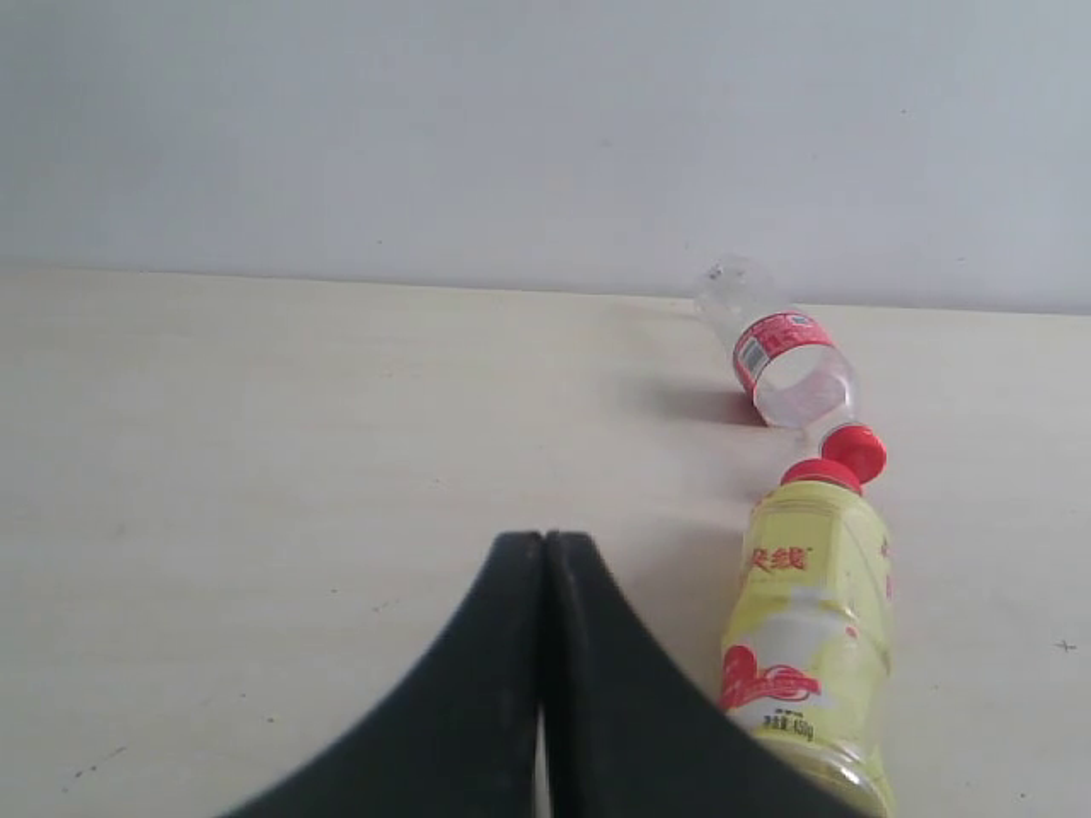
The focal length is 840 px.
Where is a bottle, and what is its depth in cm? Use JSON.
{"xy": [808, 629], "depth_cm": 30.9}
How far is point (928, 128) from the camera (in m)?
0.674
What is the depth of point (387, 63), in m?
0.596
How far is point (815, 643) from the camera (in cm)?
30.4
